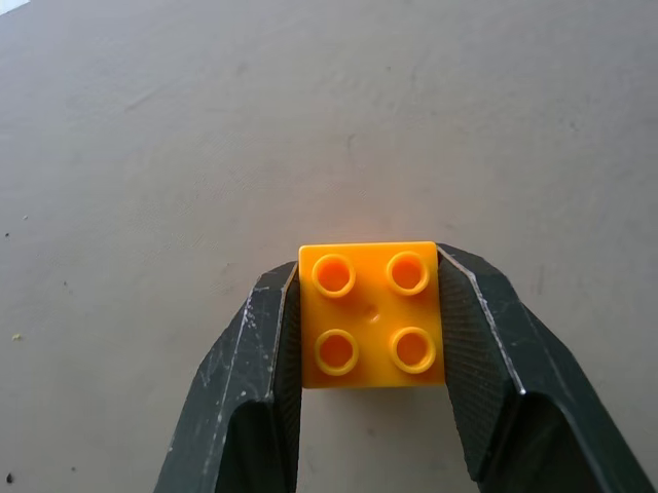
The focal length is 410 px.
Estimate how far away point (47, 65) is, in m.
0.142
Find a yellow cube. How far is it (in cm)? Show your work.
Position in the image: (370, 313)
Edge pixels: (368, 244), (374, 387)
Apparent size = √((374 - 368)² + (387 - 244)²) = 143 px
Physical size ≈ 3.2 cm
Depth = focal length × physical size / apparent size = 410 × 3.2 / 143 = 9.2 cm
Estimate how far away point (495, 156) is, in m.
0.129
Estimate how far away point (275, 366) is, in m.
0.064
